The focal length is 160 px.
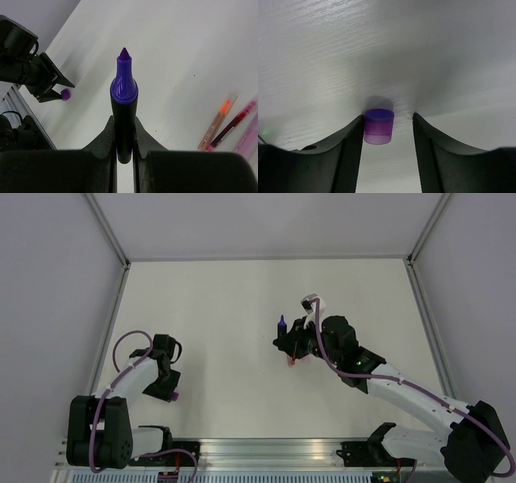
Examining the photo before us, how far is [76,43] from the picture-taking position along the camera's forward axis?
0.55 metres

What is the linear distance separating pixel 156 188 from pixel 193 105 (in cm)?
30.2

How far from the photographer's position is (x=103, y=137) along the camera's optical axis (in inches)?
3.77

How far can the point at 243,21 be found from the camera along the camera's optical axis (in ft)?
1.04

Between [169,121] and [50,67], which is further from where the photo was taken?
[50,67]

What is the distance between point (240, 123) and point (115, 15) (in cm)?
44.0

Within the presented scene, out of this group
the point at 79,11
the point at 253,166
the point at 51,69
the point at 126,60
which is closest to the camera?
the point at 126,60

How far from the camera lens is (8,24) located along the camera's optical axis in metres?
0.28

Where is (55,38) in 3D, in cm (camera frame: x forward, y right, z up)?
(62.2, -28.6, 22.4)

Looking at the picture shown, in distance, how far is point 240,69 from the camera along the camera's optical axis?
29.5 centimetres

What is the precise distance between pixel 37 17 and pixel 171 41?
52.6 centimetres

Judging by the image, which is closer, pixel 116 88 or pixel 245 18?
pixel 116 88

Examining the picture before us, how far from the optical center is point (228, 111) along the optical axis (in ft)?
0.92

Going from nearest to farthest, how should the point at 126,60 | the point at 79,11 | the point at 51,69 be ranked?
the point at 126,60 < the point at 51,69 < the point at 79,11

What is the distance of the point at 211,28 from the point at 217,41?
1.38 inches

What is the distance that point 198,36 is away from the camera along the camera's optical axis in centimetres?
35.2

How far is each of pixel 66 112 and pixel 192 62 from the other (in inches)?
14.08

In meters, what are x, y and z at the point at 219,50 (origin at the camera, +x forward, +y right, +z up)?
(0.322, 0.180, 0.091)

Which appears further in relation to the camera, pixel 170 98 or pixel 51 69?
pixel 51 69

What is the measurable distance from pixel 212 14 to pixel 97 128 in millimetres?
370

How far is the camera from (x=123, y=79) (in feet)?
0.28

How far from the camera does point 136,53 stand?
41.6cm

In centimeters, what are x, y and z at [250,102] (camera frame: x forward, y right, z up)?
(27.0, 20.4, -1.0)
